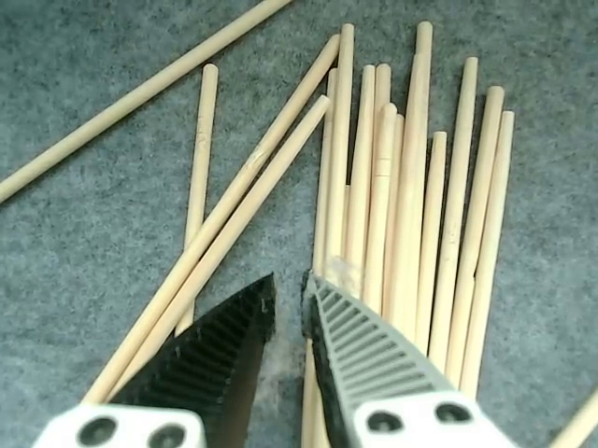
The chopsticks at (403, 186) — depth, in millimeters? 141 millimeters
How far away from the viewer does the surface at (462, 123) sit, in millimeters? 147 millimeters
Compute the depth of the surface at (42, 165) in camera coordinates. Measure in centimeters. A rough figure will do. 14 centimeters
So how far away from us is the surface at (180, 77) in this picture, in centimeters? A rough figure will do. 15 centimeters
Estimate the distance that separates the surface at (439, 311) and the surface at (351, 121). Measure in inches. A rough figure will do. 3 inches
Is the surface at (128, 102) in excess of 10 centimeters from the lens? Yes
